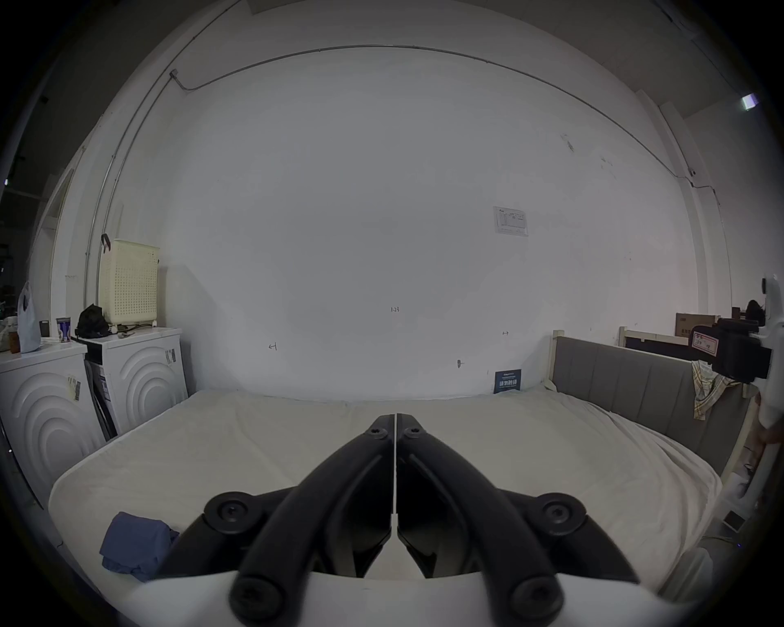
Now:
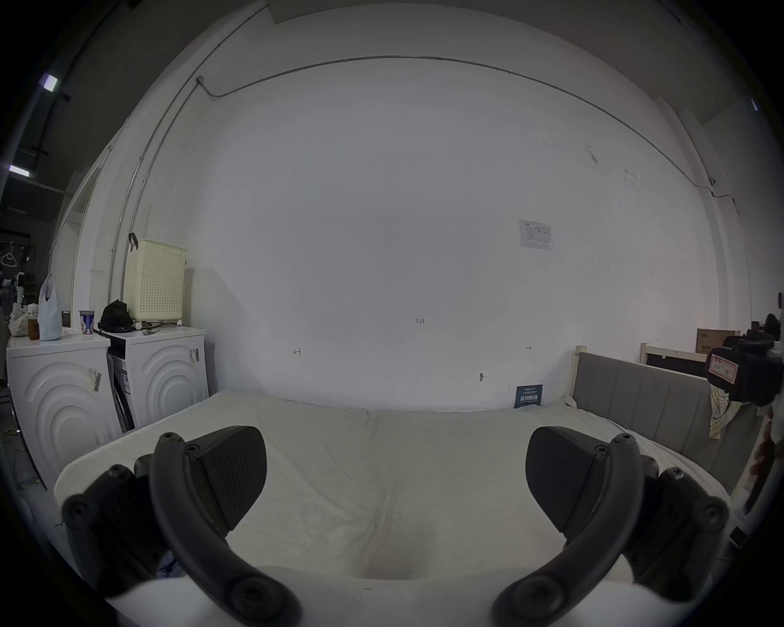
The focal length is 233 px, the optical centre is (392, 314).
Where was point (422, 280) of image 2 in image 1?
[396, 268]
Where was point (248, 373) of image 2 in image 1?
[225, 371]
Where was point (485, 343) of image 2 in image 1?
[461, 330]
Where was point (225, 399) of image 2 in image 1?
[204, 399]
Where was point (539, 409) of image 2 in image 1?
[518, 394]
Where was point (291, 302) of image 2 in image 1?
[264, 296]
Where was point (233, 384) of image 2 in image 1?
[211, 383]
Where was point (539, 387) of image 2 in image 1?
[518, 372]
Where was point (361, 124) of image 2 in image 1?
[333, 113]
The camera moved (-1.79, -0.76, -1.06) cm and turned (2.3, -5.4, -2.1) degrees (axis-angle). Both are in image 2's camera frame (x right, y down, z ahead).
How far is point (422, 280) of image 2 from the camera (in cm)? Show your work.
Match in image 1: (396, 268)
Lens distortion: small
Corrected for the turn = (396, 268) rotated by (-2.3, 5.4, 2.1) degrees = (419, 278)
Shift in x = 419 - 422 = -3 px, too small to triangulate
Depth by eye ≈ 115.1 cm
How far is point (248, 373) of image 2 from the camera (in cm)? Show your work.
Match in image 1: (225, 371)
Lens distortion: too large to triangulate
Depth by eye ≈ 118.9 cm
